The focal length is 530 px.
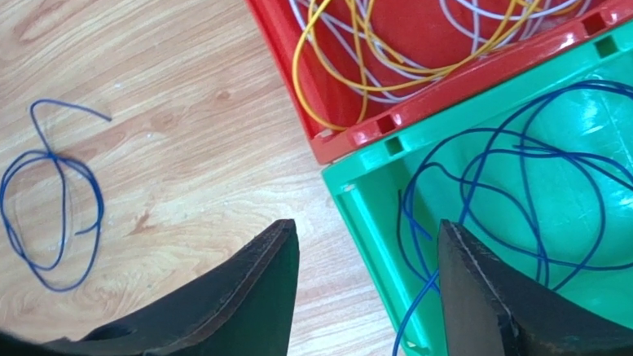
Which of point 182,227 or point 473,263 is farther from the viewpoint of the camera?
point 182,227

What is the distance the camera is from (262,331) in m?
0.106

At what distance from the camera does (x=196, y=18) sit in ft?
1.102

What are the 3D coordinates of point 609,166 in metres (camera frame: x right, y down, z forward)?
(0.150, -0.006, 0.255)

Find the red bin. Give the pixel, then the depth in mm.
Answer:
(489,75), 201 mm

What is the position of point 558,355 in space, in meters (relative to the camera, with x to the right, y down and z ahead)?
(0.024, 0.018, 0.050)

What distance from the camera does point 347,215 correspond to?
28.0 centimetres

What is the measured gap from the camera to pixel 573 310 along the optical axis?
0.078m

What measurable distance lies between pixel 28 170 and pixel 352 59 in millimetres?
266

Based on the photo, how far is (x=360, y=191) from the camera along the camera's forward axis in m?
0.263

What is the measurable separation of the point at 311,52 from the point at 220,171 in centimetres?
11.1

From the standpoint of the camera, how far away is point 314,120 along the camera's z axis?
0.278 m

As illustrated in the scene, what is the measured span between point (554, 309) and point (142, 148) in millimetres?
329

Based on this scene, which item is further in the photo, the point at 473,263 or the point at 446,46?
the point at 446,46

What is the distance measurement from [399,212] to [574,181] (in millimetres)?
93

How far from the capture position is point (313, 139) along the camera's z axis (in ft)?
0.912

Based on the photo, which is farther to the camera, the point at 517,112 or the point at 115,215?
the point at 115,215

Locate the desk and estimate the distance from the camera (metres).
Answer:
[37, 0], 0.382 metres

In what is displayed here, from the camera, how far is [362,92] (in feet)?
0.951
